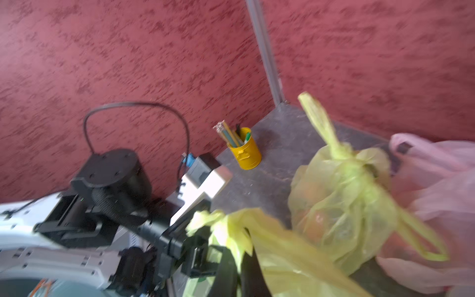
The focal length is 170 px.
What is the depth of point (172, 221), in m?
0.214
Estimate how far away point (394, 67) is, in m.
0.379
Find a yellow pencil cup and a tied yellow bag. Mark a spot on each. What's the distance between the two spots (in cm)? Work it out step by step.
Yellow pencil cup: at (248, 155), depth ≈ 57.2 cm
Tied yellow bag: at (347, 214), depth ≈ 28.2 cm
Gap across the image ≈ 16.4 cm
Depth gap = 57.2 - 28.2 = 29.0 cm
Straight-line distance = sqrt(gap across the image^2 + depth gap^2) = sqrt(16.4^2 + 29.0^2) = 33.3 cm
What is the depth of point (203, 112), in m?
0.686
